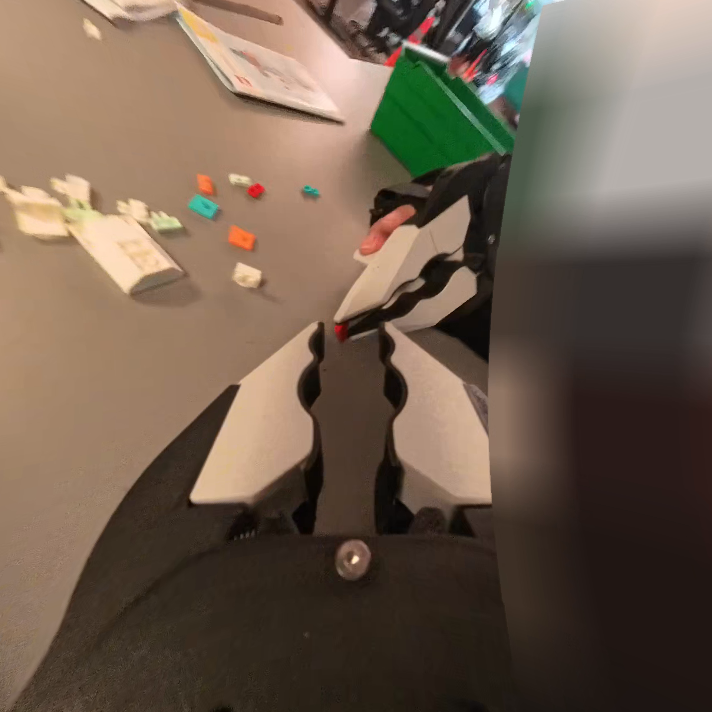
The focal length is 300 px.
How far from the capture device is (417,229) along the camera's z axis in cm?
15.8

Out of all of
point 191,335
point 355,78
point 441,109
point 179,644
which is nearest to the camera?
point 179,644

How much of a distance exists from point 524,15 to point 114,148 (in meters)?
6.619

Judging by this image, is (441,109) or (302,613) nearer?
(302,613)

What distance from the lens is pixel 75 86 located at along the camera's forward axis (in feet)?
0.694

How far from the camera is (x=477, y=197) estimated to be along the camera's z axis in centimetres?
17.5

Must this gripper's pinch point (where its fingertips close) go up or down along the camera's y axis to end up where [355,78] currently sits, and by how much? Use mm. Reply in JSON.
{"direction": "up", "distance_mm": 492}

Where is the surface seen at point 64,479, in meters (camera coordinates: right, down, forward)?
(-0.116, 0.049, 0.119)

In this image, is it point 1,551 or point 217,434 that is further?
point 1,551

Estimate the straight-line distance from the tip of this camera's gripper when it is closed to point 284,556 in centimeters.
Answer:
11.4

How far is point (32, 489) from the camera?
113mm

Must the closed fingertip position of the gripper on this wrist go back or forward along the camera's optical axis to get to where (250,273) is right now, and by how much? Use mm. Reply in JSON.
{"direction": "forward", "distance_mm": 55}

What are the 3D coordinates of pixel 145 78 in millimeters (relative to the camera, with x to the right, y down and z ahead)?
(-178, -235, 253)

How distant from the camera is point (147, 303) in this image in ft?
0.553

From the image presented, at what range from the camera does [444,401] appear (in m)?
0.088

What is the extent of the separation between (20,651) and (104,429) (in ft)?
0.238

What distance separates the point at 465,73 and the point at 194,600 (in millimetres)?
6128

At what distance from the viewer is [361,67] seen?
59.8 cm

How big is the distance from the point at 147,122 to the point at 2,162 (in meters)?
0.107

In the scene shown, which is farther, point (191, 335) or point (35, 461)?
point (191, 335)

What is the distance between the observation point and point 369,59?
3533 millimetres

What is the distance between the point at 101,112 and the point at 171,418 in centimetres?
23.3

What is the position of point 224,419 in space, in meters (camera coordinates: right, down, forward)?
(-0.036, 0.017, 0.082)

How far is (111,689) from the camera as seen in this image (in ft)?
0.124

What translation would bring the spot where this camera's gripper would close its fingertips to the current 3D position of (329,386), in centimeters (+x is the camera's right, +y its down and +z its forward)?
(-1.9, 3.6, 5.5)

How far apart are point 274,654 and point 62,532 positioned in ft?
0.411

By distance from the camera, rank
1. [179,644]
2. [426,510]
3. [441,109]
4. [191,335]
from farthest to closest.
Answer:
1. [441,109]
2. [191,335]
3. [426,510]
4. [179,644]
